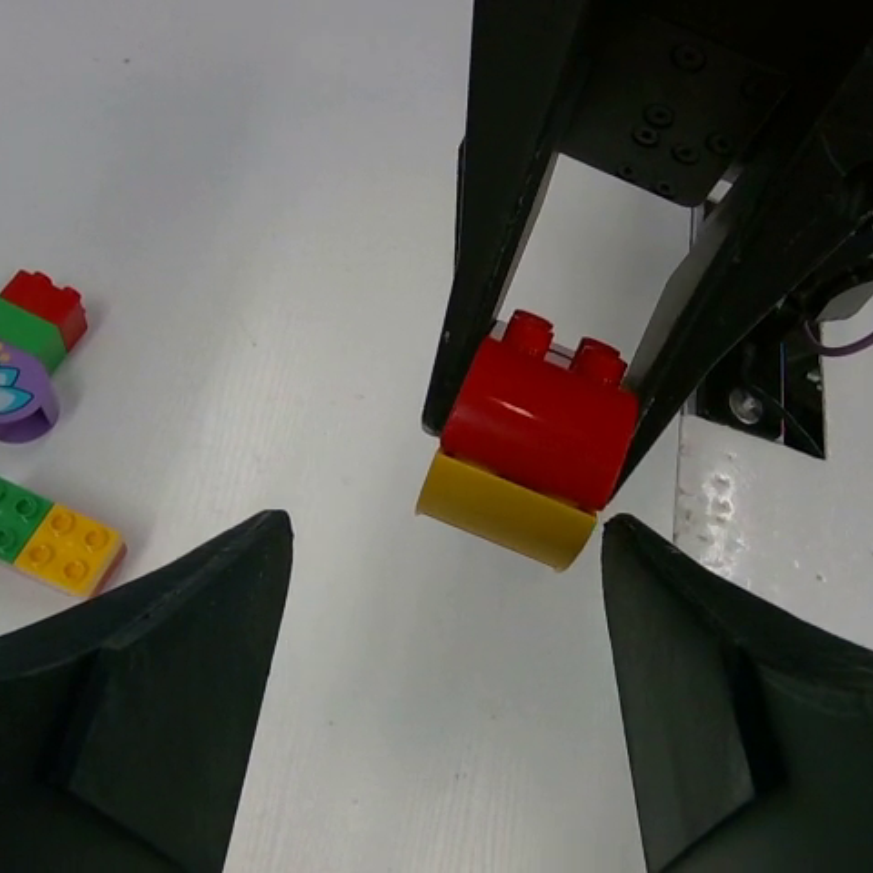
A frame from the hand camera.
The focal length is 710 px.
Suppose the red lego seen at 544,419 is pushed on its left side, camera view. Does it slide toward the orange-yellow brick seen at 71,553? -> no
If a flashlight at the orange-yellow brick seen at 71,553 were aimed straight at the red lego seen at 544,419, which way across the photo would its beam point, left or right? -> right
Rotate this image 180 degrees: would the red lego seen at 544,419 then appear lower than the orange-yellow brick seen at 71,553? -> yes
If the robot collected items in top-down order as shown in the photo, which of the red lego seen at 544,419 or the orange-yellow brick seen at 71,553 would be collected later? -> the orange-yellow brick
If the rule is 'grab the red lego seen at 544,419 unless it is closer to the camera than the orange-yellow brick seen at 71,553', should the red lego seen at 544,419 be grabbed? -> no
